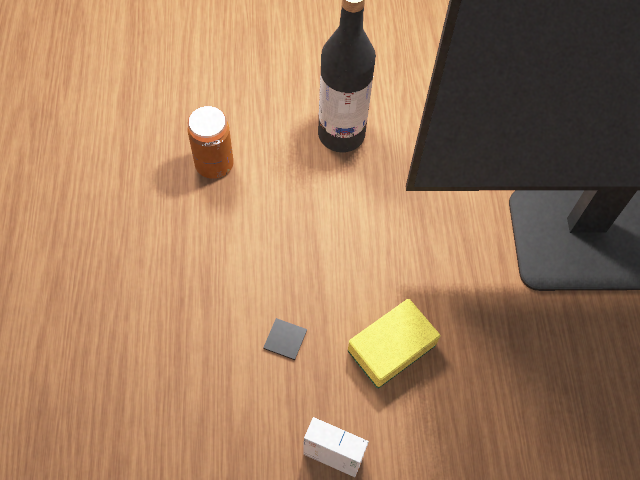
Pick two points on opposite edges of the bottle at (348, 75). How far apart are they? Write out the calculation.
Real size ~ 7.3 cm
Edges: (320, 74), (372, 77)
Apparent size = sqrt((372 - 320)**2 + (77 - 74)**2) = 52 px
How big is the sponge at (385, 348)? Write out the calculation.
Real size ~ 11.0 cm
Edges: (360, 367), (425, 318)
Apparent size = sqrt((425 - 360)**2 + (367 - 318)**2) = 81 px
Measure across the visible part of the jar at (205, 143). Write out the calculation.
Real size ~ 5.8 cm
Edges: (191, 146), (230, 138)
Apparent size = sqrt((230 - 191)**2 + (146 - 138)**2) = 40 px
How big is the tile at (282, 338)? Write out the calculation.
Real size ~ 4.6 cm
Edges: (270, 333), (300, 345)
Apparent size = sqrt((300 - 270)**2 + (345 - 333)**2) = 32 px
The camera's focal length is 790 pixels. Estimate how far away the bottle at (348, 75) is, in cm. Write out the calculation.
Distance = focal length * real size / apparent size = 790 * 7.3 / 52 = 110.9 cm
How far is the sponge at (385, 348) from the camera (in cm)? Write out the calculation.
Distance = focal length * real size / apparent size = 790 * 11.0 / 81 = 107.3 cm
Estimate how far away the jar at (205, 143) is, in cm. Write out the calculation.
Distance = focal length * real size / apparent size = 790 * 5.8 / 40 = 114.5 cm
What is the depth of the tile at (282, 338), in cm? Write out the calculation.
Distance = focal length * real size / apparent size = 790 * 4.6 / 32 = 113.6 cm
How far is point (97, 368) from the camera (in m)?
1.071
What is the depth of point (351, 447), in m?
0.942
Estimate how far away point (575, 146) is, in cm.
95.4
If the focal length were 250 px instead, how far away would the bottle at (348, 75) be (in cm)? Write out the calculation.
Distance = focal length * real size / apparent size = 250 * 7.3 / 52 = 35.1 cm
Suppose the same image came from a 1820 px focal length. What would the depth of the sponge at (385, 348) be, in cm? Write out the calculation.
Distance = focal length * real size / apparent size = 1820 * 11.0 / 81 = 247.2 cm
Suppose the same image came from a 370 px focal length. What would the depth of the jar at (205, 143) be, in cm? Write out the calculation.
Distance = focal length * real size / apparent size = 370 * 5.8 / 40 = 53.6 cm
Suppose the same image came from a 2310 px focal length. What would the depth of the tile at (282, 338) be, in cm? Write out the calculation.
Distance = focal length * real size / apparent size = 2310 * 4.6 / 32 = 332.1 cm
